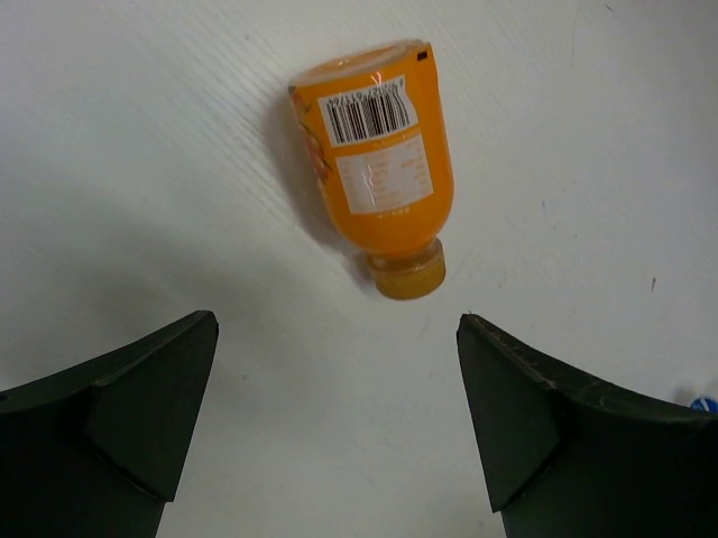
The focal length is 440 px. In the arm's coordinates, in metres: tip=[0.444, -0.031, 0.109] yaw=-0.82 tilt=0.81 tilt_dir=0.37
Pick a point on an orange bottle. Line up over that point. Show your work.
Orange bottle: pixel (367, 107)
Spot straight below the gripper: (277, 279)
Offset right in the picture ~ 0.021 m
Offset up in the picture ~ 0.076 m
Picture right, in the arm's axes = (cos(yaw), sin(yaw)) = (cos(-0.82), sin(-0.82)) = (0.682, -0.731)
Picture up, in the arm's axes = (-sin(yaw), cos(yaw)) = (0.731, 0.682)
Move = offset right * picture right + offset up * picture up = 0.021 * (0.682, -0.731) + 0.076 * (0.731, 0.682) = (0.070, 0.036) m
Target = tip + move = (0.444, -0.031) + (0.070, 0.036) = (0.514, 0.005) m
Distance to move = sqrt(0.070**2 + 0.036**2) = 0.079 m
Lined up before the move (within 0.02 m)? 0.079 >= 0.02, so no
